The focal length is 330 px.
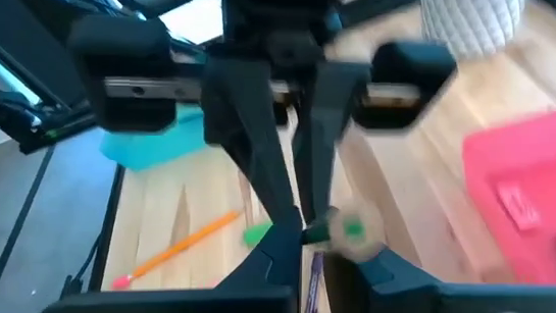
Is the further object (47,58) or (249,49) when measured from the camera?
(47,58)

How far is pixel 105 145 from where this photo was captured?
544mm

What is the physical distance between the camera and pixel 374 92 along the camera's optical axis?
0.563 feet

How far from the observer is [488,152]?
36.1cm

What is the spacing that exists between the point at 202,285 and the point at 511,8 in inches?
21.33

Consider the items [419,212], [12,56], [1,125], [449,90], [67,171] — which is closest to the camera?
[419,212]

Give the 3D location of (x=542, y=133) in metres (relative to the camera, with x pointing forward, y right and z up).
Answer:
(0.340, 0.276, 0.025)

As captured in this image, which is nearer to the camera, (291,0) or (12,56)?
(291,0)

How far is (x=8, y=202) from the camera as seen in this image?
232.0cm

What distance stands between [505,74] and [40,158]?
300.7cm

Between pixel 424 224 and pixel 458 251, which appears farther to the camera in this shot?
pixel 424 224

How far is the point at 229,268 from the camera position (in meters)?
0.405

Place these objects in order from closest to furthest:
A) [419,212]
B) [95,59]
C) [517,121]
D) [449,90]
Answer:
[95,59] → [517,121] → [419,212] → [449,90]

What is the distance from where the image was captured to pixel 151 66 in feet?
0.536

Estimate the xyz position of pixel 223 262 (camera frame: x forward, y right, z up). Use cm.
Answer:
(41.2, -6.7, -13.3)

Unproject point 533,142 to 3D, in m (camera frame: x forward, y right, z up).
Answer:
(0.351, 0.275, 0.015)

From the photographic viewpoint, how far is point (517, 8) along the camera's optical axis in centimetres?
44.8

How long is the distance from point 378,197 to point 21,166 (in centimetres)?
303.9

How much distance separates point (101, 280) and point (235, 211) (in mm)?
209

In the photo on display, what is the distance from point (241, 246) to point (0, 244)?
7.813ft

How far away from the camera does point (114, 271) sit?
459mm

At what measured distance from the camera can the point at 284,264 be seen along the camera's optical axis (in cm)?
6.7

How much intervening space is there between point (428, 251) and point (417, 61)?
252mm
